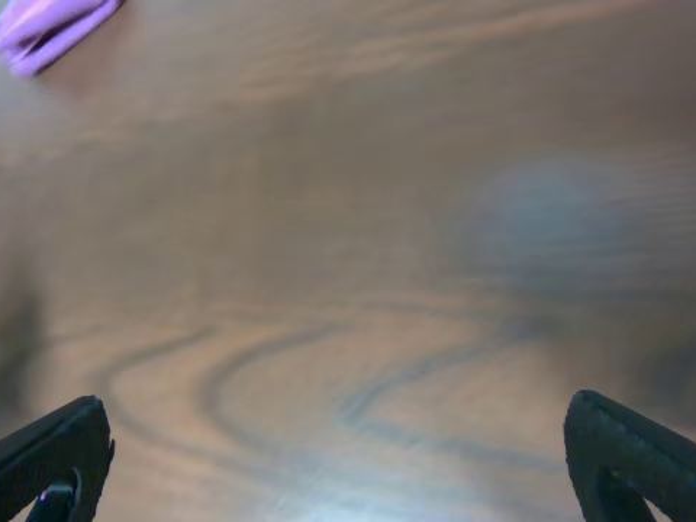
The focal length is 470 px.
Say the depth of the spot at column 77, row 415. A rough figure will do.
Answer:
It's about 8 cm away.
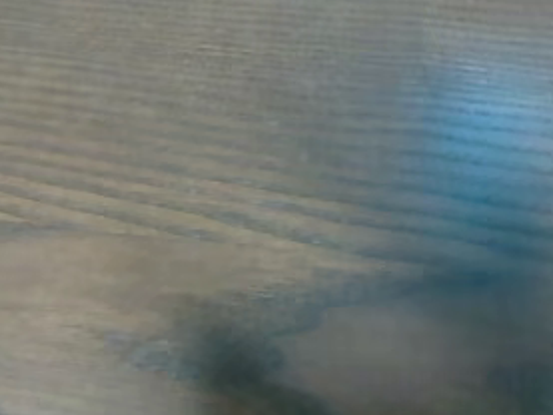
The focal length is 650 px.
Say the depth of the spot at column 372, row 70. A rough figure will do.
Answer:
It's about 24 cm away.
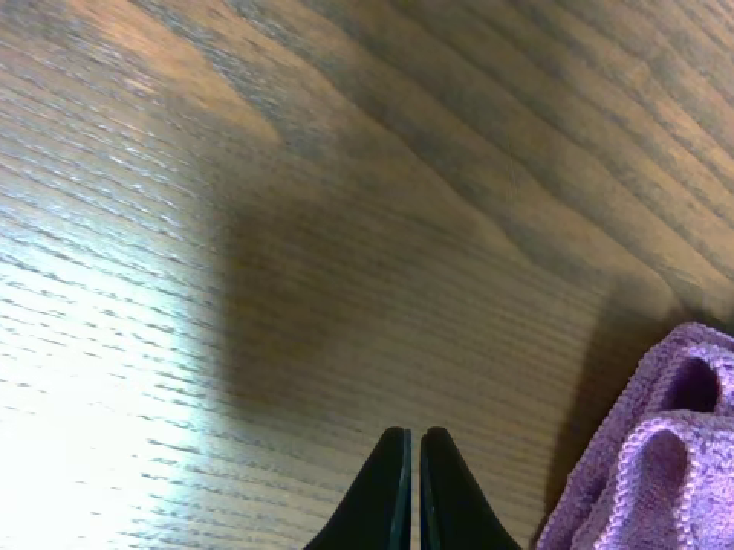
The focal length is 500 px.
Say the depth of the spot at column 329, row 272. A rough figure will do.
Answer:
It's about 13 cm away.
